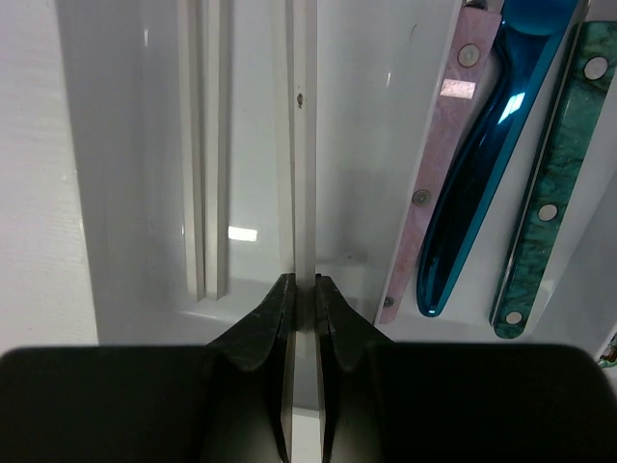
The white tray at (116, 193) has a depth from the camera of 12.6 cm.
distance from the point at (308, 212) to the pink-handled utensil at (439, 164) is roughly 4.9 cm
Between the point at (413, 36) and the point at (76, 241), the greater distance from the camera belongs to the point at (76, 241).
Comparing how far the point at (554, 277) and the pink-handled utensil at (439, 164) are from the camera, the farther is the point at (554, 277).
Looking through the camera, the thin pale stick at (304, 116) is about 12.7 cm away.
